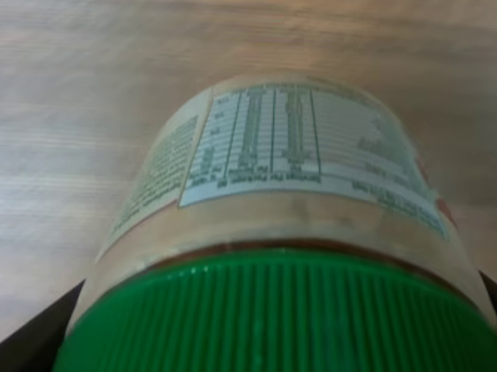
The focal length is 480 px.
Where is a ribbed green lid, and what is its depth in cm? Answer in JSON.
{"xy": [276, 320], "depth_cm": 5.5}
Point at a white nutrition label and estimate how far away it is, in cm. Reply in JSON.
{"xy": [295, 137], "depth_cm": 8.3}
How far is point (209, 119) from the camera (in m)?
0.095
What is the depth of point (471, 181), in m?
0.211
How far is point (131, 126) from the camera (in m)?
0.202
